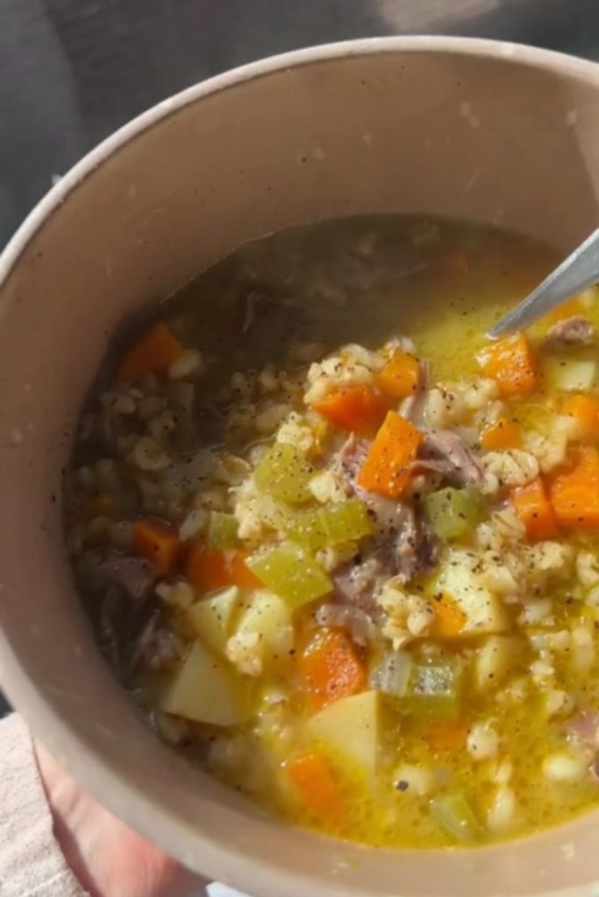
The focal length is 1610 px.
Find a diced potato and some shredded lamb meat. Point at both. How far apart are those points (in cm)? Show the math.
Diced potato: pixel (471, 594), depth ≈ 31.6 cm
Shredded lamb meat: pixel (388, 538), depth ≈ 32.3 cm
Offset in the image plane ≈ 1.9 cm
Depth offset = 32.3 - 31.6 = 0.7 cm
Straight-line distance = √(offset in the image plane² + depth offset²) = √(1.9² + 0.7²) = 2.0 cm
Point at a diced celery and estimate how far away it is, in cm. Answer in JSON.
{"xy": [331, 525], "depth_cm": 32.1}
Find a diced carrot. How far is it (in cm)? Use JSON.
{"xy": [390, 457], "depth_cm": 32.7}
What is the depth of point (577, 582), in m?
0.324
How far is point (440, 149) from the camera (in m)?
0.348
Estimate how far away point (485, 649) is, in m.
0.315
